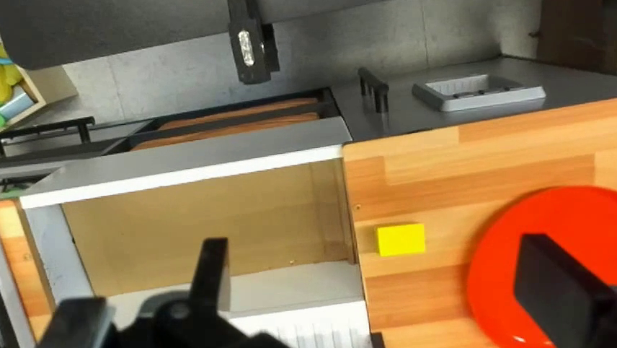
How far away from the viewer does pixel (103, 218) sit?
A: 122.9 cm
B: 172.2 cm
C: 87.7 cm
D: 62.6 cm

D

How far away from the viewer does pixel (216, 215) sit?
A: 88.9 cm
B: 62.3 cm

B

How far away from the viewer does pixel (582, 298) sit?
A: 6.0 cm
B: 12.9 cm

B

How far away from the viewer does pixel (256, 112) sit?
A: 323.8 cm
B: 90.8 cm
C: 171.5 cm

B

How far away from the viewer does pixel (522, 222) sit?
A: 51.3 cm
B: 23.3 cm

A

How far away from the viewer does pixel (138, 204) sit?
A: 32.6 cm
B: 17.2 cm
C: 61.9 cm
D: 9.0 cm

C

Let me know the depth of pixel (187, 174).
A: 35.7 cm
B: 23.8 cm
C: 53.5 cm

C

